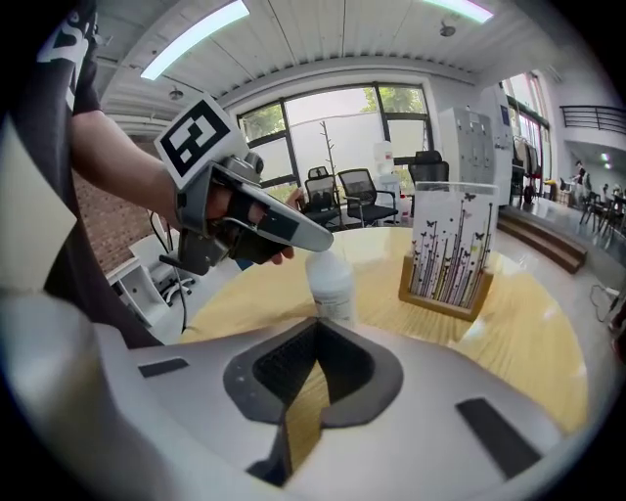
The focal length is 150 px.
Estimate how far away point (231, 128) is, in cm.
9.2
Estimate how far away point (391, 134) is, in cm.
213.9
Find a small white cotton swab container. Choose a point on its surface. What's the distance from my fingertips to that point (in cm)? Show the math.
Where the fingertips would meet: pixel (308, 315), depth ≈ 10.7 cm
Small white cotton swab container: pixel (331, 282), depth ≈ 12.5 cm
Ahead = object depth − fingertip depth = 12.5 − 10.7 = 1.8 cm
Right of the fingertips ≈ 1.9 cm
Down from the fingertips ≈ -2.1 cm
Distance = √(ahead² + right² + down²) = √(1.8² + 1.9² + (-2.1)²) = 3.4 cm
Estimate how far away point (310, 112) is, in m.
2.11
